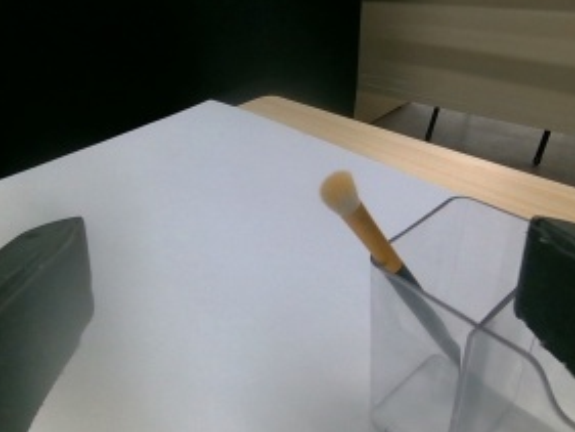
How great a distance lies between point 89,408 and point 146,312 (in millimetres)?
70

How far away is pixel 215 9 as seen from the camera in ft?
3.035

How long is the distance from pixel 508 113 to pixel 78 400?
4.941 ft

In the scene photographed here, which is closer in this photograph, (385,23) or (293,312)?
(293,312)

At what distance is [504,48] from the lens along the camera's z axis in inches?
52.96

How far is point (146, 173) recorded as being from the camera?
0.451 m

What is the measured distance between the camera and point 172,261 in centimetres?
33.1

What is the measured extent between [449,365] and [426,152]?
35.8 cm

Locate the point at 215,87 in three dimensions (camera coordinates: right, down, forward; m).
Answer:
(-0.165, -0.295, 1.001)

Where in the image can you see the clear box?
[481,367]

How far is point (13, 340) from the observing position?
0.195 feet

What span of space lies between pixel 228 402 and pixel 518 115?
4.781 feet

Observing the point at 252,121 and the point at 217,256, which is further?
the point at 252,121

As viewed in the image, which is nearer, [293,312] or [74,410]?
[74,410]

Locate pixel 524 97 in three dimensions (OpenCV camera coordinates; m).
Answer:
(0.715, -0.360, 1.374)

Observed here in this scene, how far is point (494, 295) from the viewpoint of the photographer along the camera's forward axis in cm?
20.3

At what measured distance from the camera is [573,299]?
0.080 metres

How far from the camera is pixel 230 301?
0.292m
